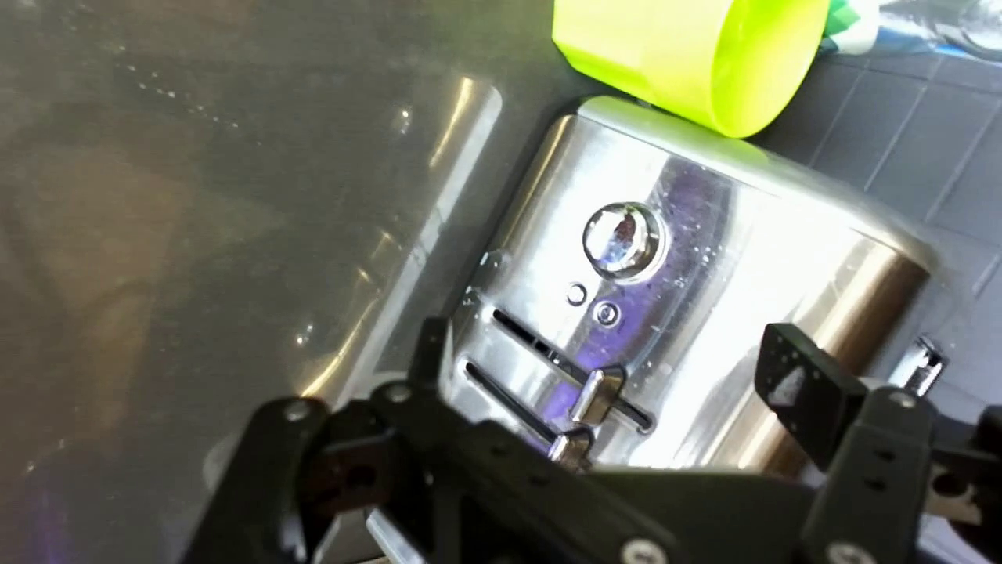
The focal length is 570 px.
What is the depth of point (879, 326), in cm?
23.5
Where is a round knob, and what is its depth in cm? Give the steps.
Location: (622, 241)
Edge pixels: (589, 261), (654, 218)
Size in the image = sqrt((654 - 589)^2 + (261 - 218)^2) = 78 px
Physical size: about 3.5 cm
Distance = focal length * physical size / size in the image = 570 * 3.5 / 78 = 25.6 cm
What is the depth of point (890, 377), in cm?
25.4
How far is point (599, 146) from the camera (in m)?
0.289
